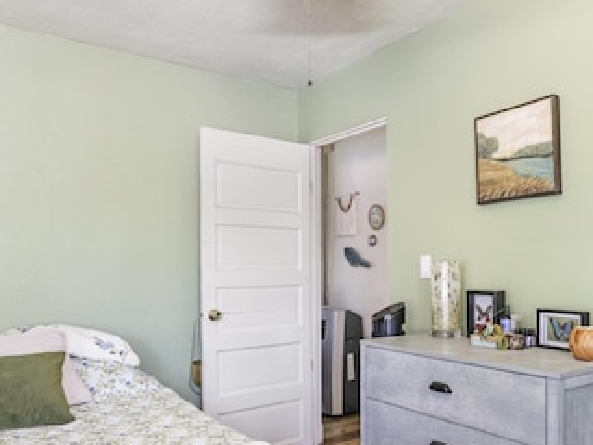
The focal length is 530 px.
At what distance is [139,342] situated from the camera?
3.00m

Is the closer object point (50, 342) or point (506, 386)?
point (506, 386)

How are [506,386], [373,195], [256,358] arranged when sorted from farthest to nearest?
1. [373,195]
2. [256,358]
3. [506,386]

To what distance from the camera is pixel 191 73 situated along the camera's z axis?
11.1 feet

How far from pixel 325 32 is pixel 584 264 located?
5.63 feet

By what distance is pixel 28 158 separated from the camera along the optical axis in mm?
2795

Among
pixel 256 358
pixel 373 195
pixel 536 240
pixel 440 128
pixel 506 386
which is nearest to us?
pixel 506 386

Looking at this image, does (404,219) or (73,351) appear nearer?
(73,351)

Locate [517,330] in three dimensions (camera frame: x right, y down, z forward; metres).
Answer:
(0.92, 0.46, 2.13)

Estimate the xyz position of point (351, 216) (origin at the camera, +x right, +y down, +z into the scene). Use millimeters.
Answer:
(484, -35, 4692)

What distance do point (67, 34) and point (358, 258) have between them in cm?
269

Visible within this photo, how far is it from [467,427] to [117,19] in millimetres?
2451

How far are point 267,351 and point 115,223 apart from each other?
117cm

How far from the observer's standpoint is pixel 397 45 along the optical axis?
2971mm

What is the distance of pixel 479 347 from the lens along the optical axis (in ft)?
6.60

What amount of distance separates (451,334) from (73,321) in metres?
1.96

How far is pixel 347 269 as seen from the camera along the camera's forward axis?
15.3ft

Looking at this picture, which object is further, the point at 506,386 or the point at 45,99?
the point at 45,99

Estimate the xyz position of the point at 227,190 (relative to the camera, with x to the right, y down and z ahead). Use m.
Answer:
(-0.41, -0.17, 3.17)

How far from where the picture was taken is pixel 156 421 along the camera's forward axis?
6.11 ft

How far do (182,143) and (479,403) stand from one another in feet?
7.57

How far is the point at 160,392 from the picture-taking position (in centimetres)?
228

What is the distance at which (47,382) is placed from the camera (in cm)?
195
